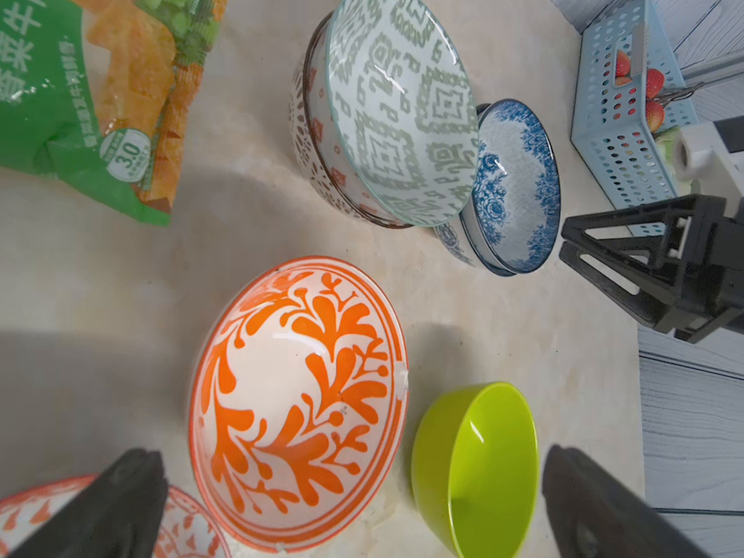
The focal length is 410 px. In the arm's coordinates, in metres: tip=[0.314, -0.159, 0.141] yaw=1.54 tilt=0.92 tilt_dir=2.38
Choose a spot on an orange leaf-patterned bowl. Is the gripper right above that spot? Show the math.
Orange leaf-patterned bowl: pixel (299, 404)
Where the gripper would land: (198, 393)
Gap right in the picture: about 0.069 m
Gap up in the picture: about -0.020 m
Picture right, in the arm's axes = (cos(yaw), sin(yaw)) = (cos(1.54), sin(1.54)) = (0.031, 1.000)
Picture up, in the arm's axes = (-sin(yaw), cos(yaw)) = (-1.000, 0.031)
Move = gap right * picture right + gap up * picture up = 0.069 * (0.031, 1.000) + (-0.020) * (-1.000, 0.031) = (0.022, 0.068) m
Target = tip + move = (0.314, -0.159) + (0.022, 0.068) = (0.336, -0.091) m
Length of the move = sqrt(0.022^2 + 0.068^2) = 0.071 m
Lined up (within 0.02 m)? 0.071 >= 0.02, so no
